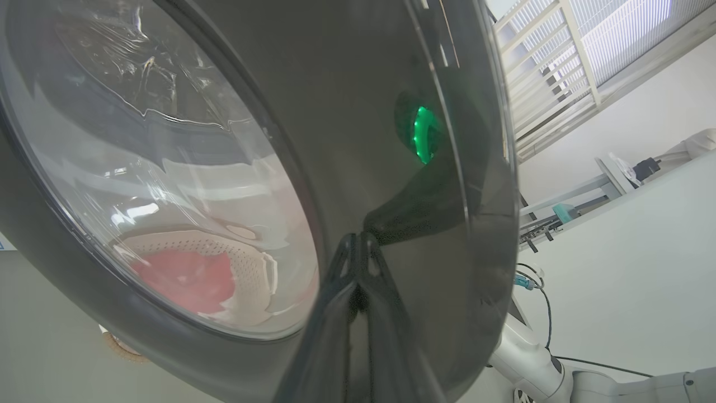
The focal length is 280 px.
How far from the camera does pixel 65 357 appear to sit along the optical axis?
439mm

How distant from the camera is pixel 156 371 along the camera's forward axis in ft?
1.62

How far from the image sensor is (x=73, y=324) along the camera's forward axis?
0.47m

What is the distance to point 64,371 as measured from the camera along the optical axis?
0.43m

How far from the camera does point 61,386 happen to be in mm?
417

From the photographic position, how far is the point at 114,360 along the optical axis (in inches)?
18.76

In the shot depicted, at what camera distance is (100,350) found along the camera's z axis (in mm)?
474
